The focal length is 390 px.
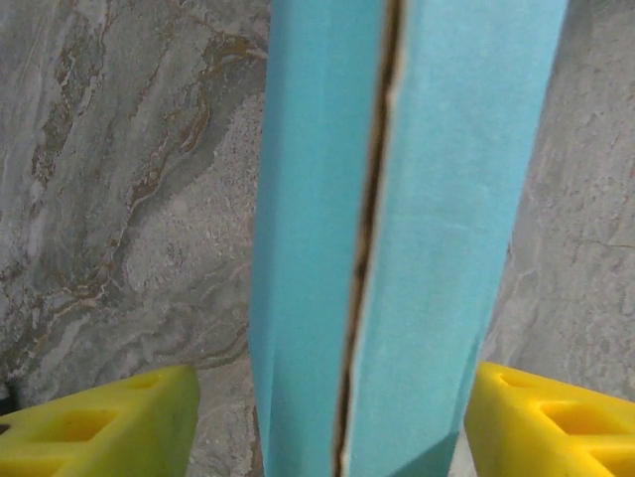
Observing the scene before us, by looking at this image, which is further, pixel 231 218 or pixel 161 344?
pixel 161 344

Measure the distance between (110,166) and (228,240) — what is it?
0.105 metres

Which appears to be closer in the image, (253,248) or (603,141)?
(603,141)

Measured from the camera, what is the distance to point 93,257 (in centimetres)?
26.3

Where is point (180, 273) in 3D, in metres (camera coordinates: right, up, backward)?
(-0.086, -0.021, -0.236)

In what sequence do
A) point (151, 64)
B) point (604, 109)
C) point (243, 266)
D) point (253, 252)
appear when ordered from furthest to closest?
point (151, 64) > point (243, 266) > point (253, 252) > point (604, 109)

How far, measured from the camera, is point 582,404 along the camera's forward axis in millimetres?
69

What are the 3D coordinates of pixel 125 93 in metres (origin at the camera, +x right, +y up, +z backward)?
(-0.127, 0.094, -0.250)

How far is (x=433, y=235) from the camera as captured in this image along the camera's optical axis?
0.055 m

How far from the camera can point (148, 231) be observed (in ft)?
0.802

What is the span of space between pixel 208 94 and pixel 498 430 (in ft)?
0.713

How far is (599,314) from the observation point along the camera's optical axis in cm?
15.6

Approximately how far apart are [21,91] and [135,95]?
116 mm

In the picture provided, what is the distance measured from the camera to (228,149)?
0.221m

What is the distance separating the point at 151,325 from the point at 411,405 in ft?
0.712

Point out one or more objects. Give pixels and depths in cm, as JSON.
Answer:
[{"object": "blue paper box", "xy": [437, 199], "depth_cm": 5.3}]

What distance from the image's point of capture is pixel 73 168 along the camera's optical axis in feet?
0.882

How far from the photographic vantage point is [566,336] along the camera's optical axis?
161mm
